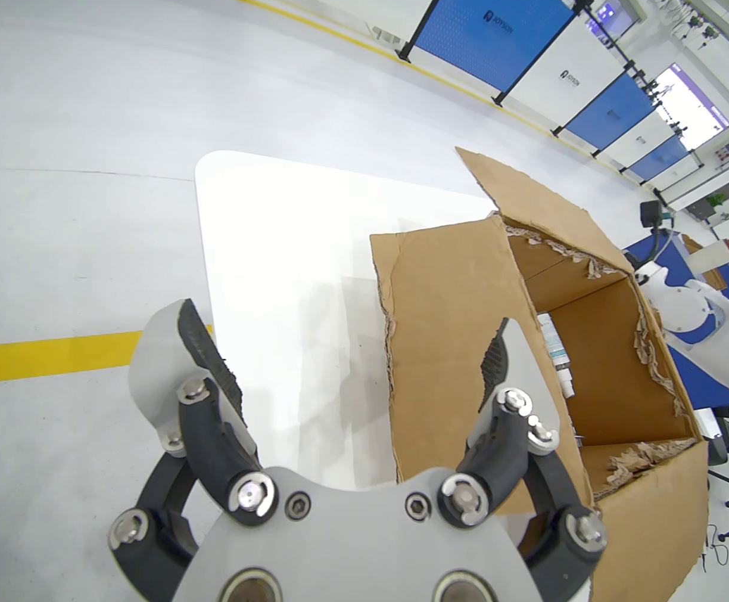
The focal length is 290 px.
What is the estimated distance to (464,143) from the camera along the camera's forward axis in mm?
2454

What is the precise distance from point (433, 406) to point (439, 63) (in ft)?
11.99

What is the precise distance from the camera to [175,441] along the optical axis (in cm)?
7.8

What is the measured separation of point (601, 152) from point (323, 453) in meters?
6.55

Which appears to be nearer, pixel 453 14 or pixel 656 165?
pixel 453 14

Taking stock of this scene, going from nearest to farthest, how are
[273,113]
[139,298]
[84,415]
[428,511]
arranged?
[428,511]
[84,415]
[139,298]
[273,113]

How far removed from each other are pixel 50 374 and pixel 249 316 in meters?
0.80

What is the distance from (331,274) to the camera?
0.34 meters

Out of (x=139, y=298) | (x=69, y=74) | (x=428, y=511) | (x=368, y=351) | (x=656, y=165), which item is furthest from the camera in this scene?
(x=656, y=165)

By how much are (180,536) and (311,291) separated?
26.1 centimetres

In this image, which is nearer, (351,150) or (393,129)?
(351,150)

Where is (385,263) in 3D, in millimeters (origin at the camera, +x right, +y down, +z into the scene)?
(19, -34, 260)

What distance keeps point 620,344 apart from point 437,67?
11.376ft

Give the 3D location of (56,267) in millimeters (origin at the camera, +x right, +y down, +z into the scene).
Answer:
(-889, -97, 747)

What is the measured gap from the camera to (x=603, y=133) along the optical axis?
14.013ft

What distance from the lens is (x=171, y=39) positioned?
1360 mm

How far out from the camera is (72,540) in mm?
536

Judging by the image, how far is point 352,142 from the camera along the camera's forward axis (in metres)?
1.69

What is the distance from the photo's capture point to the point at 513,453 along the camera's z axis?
71 millimetres

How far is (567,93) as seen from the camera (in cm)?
350.8

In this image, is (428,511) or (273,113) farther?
(273,113)

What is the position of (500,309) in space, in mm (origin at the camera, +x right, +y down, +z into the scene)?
(103, 7, 217)

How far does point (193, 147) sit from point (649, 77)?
19.030 ft
